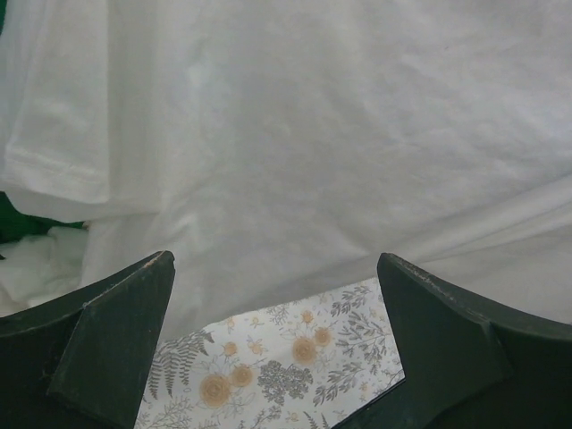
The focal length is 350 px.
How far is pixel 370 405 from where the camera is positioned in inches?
20.92

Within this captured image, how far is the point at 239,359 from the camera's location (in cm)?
49.2

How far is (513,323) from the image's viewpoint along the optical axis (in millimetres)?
74

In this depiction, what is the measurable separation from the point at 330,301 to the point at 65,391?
55.5 cm

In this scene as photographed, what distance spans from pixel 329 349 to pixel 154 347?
472 millimetres

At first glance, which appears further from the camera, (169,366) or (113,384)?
(169,366)

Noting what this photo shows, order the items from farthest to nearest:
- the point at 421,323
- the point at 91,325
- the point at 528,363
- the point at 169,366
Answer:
the point at 169,366
the point at 421,323
the point at 91,325
the point at 528,363

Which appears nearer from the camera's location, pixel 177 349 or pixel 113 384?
pixel 113 384

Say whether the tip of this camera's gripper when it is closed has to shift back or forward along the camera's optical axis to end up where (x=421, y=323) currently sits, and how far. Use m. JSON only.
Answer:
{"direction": "back", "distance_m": 0.044}

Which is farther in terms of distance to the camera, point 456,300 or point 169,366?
point 169,366

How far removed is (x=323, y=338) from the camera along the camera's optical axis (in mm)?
561

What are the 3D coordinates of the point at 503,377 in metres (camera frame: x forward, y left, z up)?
(0.067, -0.044, -0.031)

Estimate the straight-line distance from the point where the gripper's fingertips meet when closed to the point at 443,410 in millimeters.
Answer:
80

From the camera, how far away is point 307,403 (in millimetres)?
495

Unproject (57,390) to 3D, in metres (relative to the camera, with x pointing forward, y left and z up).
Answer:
(0.073, 0.046, -0.036)

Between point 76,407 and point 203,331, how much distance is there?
43.3cm

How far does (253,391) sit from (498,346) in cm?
46.5

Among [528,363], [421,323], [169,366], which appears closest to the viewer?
[528,363]

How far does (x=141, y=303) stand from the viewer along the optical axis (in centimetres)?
11.6

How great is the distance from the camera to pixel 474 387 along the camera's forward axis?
0.08 metres

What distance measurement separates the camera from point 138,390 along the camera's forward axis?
0.11 metres

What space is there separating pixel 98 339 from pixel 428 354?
0.298 feet

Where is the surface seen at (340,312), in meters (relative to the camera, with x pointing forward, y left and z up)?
(0.599, -0.105, -0.162)

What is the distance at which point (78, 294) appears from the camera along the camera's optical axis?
0.312 ft

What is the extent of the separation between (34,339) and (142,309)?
0.169ft

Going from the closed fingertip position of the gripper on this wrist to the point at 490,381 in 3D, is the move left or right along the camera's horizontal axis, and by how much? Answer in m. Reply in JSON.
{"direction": "right", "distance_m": 0.045}

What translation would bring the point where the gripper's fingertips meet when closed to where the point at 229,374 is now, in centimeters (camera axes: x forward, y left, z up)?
(32.6, 6.6, -19.5)
